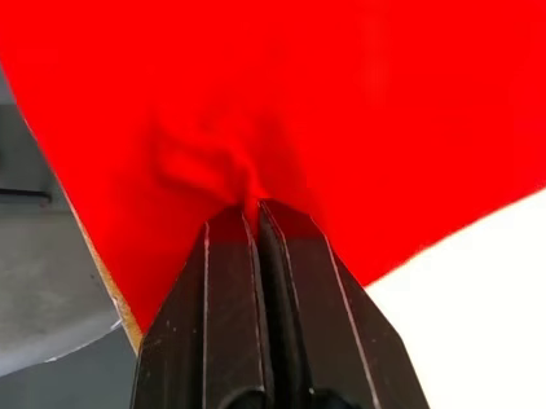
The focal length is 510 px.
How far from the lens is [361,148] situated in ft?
0.346

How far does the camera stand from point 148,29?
4.10 inches

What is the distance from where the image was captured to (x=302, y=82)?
105 millimetres

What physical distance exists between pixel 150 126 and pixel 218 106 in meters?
0.014

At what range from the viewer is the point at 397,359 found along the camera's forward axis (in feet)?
0.212

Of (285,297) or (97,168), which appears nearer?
(285,297)

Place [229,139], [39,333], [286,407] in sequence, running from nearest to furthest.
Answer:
[286,407] < [229,139] < [39,333]

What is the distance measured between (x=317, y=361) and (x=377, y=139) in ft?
0.189

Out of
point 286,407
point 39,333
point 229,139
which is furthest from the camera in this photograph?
point 39,333

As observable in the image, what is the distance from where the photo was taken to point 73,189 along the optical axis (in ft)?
0.331

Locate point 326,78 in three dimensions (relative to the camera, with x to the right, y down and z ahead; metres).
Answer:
(0.011, -0.027, 0.106)

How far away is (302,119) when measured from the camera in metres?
0.104

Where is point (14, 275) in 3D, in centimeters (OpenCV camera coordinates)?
(-14.8, 4.1, 28.0)

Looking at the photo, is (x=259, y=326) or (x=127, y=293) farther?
(x=127, y=293)

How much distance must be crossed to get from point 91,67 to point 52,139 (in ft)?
0.056

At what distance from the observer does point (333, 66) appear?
10.7cm

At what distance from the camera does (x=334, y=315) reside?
0.066 metres

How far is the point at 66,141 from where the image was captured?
10.1 centimetres

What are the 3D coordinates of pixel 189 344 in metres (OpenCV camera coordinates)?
(-0.010, 0.017, 0.061)

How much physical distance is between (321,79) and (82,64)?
5.1 cm
